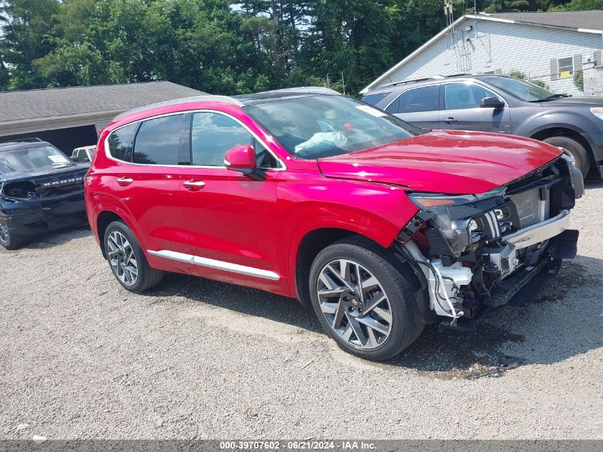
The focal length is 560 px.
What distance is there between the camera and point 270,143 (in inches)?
167

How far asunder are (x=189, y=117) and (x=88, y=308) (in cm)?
234

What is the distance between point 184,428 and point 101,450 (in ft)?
1.59

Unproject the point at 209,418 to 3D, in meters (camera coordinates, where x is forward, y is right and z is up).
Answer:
(3.46, -0.57, -1.19)

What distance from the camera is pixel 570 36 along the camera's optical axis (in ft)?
88.8

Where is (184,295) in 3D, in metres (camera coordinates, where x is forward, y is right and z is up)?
(5.79, -1.21, -0.72)

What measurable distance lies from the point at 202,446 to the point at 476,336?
6.66 feet

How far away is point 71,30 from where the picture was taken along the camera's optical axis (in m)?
50.1

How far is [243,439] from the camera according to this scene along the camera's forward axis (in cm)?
321

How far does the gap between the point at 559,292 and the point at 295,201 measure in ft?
7.56

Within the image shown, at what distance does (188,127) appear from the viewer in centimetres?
496

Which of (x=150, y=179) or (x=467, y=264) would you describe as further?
(x=150, y=179)

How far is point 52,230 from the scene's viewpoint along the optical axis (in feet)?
31.0

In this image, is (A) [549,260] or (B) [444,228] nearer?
(B) [444,228]

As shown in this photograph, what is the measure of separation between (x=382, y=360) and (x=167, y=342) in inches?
74.3

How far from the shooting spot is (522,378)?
341 centimetres

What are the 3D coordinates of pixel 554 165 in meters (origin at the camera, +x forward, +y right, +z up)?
(4.21, 1.91, 0.46)

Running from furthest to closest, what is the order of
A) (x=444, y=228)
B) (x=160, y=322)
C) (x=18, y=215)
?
(x=18, y=215)
(x=160, y=322)
(x=444, y=228)

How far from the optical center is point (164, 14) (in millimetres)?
44594

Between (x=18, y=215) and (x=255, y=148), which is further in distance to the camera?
(x=18, y=215)

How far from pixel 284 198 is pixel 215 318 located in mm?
1603

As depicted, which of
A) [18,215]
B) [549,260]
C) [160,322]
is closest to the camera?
[549,260]

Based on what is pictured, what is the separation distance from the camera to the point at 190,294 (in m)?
5.82
